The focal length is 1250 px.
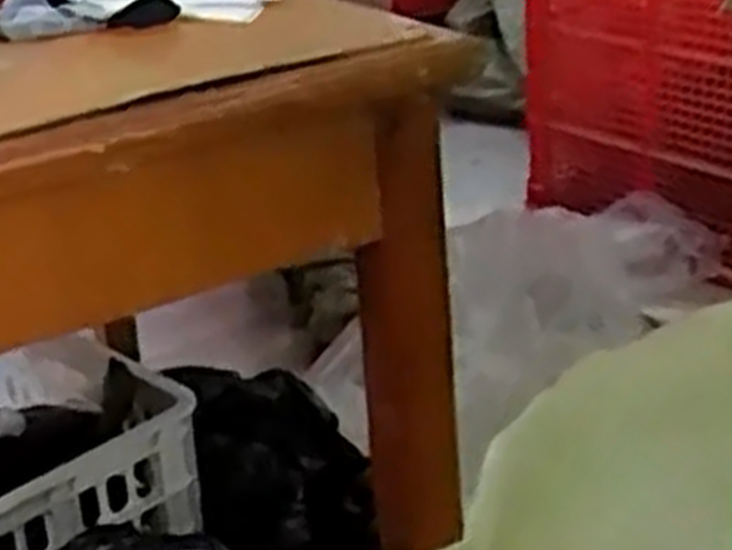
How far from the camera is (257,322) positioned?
1.63m

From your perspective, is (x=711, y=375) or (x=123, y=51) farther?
(x=711, y=375)

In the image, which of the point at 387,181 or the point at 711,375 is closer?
the point at 387,181

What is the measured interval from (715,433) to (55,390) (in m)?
0.64

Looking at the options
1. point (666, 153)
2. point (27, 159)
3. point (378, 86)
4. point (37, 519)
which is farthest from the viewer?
point (666, 153)

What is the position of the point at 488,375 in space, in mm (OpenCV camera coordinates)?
(123, 100, 1298)

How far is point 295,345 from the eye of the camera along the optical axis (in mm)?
1605

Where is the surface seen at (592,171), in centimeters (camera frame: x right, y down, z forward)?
(32.3, -15.0, 184.0)

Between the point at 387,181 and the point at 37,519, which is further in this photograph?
the point at 37,519

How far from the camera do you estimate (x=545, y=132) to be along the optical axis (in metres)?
1.93

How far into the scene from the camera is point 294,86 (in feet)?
2.08

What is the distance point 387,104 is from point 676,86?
1021 mm

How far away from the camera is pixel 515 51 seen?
7.021ft

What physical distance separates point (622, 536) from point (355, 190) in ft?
2.09

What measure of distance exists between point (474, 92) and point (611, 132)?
532 millimetres

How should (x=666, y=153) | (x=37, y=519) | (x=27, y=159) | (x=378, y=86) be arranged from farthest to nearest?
1. (x=666, y=153)
2. (x=37, y=519)
3. (x=378, y=86)
4. (x=27, y=159)

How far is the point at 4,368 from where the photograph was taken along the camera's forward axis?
116.1 cm

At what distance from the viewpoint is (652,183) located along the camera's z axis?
1741 millimetres

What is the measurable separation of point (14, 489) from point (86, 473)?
0.05 m

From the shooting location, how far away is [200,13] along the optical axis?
31.47 inches

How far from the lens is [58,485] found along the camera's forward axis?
88.1cm

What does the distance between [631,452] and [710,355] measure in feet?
0.42

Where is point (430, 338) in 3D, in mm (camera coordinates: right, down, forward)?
(40, 39, 797)
